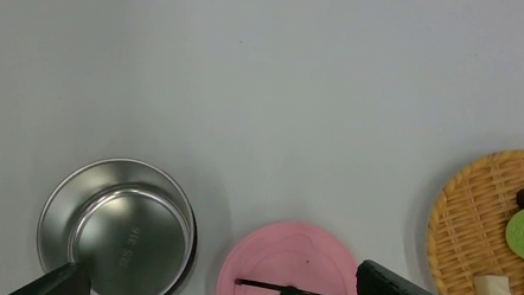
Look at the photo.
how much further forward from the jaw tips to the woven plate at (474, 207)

Around 6.9 inches.

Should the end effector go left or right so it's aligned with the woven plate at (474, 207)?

Right.

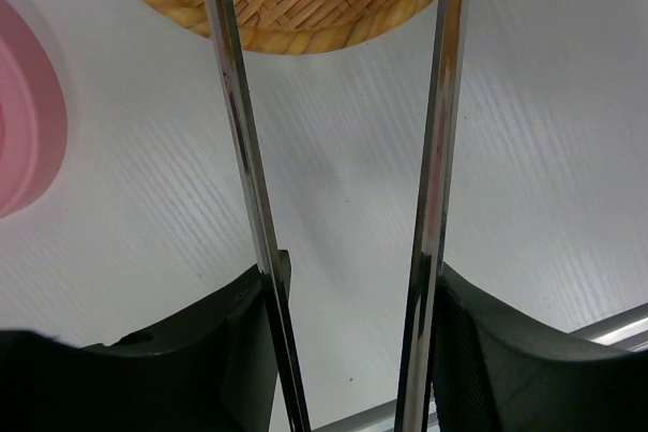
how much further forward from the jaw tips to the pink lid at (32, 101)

Around 2.5 inches.

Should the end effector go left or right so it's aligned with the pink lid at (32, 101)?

Left.

